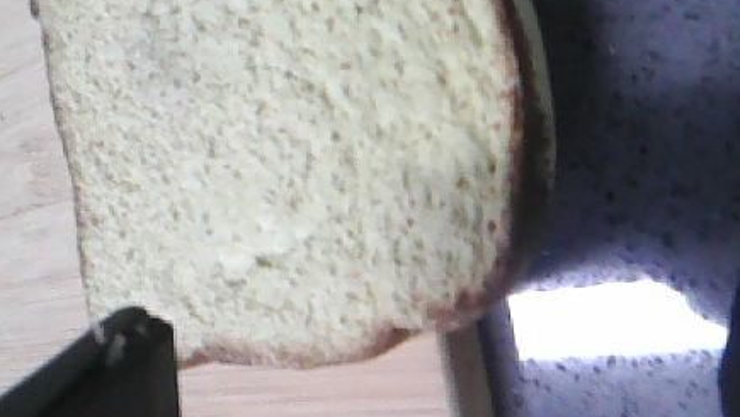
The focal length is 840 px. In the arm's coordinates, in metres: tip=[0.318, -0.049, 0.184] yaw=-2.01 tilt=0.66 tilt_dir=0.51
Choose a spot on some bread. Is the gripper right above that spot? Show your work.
Bread: at (301, 91)
Going straight down, the gripper lands at: (640, 277)
Gap right in the picture ~ -0.064 m
Gap up in the picture ~ 0.043 m
Picture right, in the arm's axes = (cos(yaw), sin(yaw)) = (cos(-2.01), sin(-2.01)) = (-0.425, -0.905)
Picture up, in the arm's axes = (-sin(yaw), cos(yaw)) = (0.905, -0.425)
Move = gap right * picture right + gap up * picture up = -0.064 * (-0.425, -0.905) + 0.043 * (0.905, -0.425) = (0.066, 0.040) m
New position = tip + move = (0.318, -0.049) + (0.066, 0.040) = (0.384, -0.009) m
Length of the move = sqrt(0.066**2 + 0.040**2) = 0.077 m
Lined up (within 0.02 m)? 0.077 >= 0.02, so no
